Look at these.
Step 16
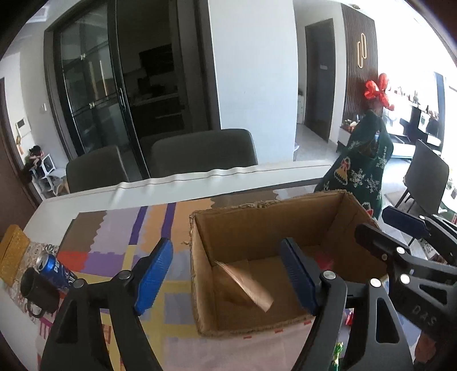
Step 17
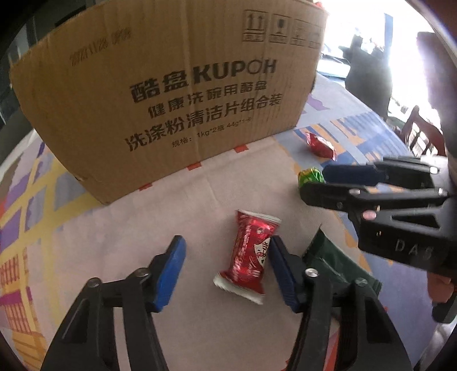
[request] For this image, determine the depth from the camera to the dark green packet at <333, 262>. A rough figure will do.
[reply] 0.11 metres, roughly.
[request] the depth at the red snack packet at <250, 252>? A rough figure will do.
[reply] Approximately 0.11 metres.
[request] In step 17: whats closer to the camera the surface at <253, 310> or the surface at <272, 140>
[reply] Looks like the surface at <253, 310>.
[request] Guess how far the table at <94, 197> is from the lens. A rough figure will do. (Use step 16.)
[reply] Close to 0.53 metres.
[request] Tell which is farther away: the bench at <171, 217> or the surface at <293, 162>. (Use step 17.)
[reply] My answer is the surface at <293, 162>.
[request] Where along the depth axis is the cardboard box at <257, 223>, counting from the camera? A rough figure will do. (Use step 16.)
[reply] That's 0.24 metres.
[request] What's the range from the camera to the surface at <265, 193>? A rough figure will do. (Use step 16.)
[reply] Close to 0.47 metres.
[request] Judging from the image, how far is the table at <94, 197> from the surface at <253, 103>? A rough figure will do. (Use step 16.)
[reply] I get 1.14 metres.
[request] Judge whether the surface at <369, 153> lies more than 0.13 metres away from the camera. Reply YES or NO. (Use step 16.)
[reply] YES
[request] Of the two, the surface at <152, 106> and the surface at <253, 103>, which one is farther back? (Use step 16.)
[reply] I think the surface at <152, 106>.
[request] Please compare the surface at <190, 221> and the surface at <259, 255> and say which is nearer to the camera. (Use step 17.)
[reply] Closer: the surface at <259, 255>
